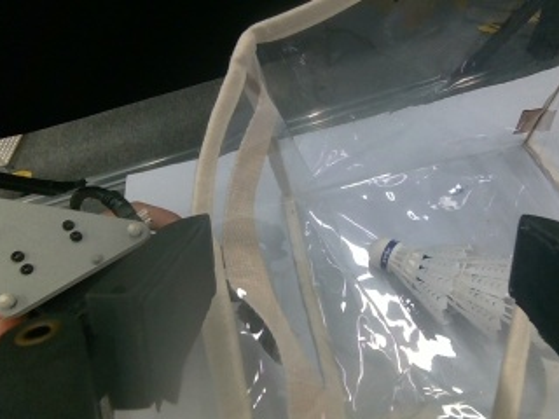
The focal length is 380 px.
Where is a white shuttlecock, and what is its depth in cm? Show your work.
Location: (458, 281)
Edges: (432, 314), (448, 246)
Apparent size = √((448 − 432)² + (314 − 246)²) = 70 px
Actual size ≈ 5.9 cm
Distance from the camera = focal length × actual size ÷ apparent size = 380 × 5.9 ÷ 70 = 32.0 cm
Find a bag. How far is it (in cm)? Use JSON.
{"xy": [427, 117], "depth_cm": 40.2}
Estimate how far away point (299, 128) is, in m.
0.416
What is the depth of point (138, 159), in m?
1.337
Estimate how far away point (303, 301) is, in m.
0.305
